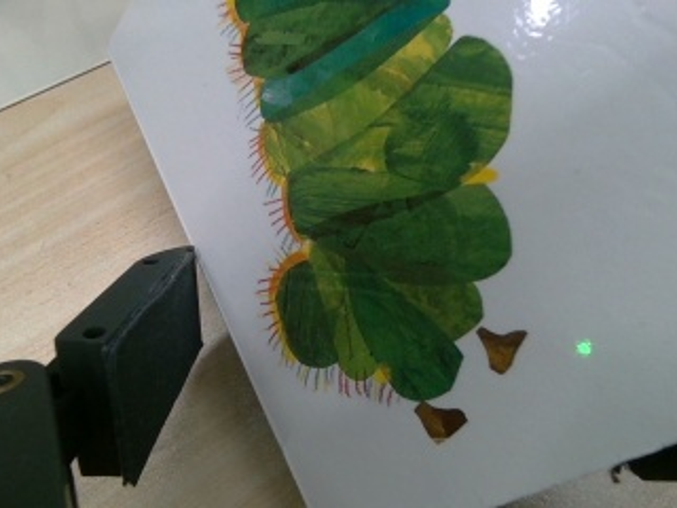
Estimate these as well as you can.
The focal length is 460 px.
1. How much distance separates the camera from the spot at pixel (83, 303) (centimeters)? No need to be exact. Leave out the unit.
11
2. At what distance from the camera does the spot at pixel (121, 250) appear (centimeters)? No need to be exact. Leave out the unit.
12
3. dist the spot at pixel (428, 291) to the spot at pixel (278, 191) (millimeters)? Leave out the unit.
33
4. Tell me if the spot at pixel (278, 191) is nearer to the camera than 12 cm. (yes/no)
yes
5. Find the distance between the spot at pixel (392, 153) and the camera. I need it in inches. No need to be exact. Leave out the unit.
3
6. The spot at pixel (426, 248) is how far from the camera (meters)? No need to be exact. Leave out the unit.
0.07
